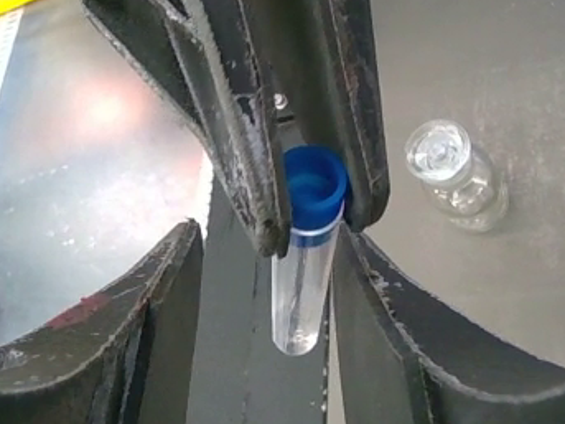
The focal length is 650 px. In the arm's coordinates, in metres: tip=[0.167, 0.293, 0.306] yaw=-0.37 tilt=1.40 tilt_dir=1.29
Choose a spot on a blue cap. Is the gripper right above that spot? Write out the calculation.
Blue cap: at (318, 180)
Spot straight below the gripper: (510, 399)
Offset right in the picture ≈ 0.028 m, after correcting for the viewing angle (in raw pixels, the point is left of the landing spot)
Offset up in the picture ≈ -0.006 m, after correcting for the viewing angle (in raw pixels, the point is above the landing spot)
Picture right, in the arm's axes = (cos(yaw), sin(yaw)) = (cos(-0.37), sin(-0.37)) = (0.932, -0.362)
Picture up, in the arm's axes = (-sin(yaw), cos(yaw)) = (0.362, 0.932)
Move = offset right * picture right + offset up * picture up = 0.028 * (0.932, -0.362) + (-0.006) * (0.362, 0.932) = (0.024, -0.016) m
New position = tip + move = (0.167, 0.293) + (0.024, -0.016) = (0.191, 0.277) m
Distance to move = sqrt(0.024^2 + (-0.016)^2) = 0.029 m
Lined up (within 0.02 m)? 0.029 >= 0.02, so no
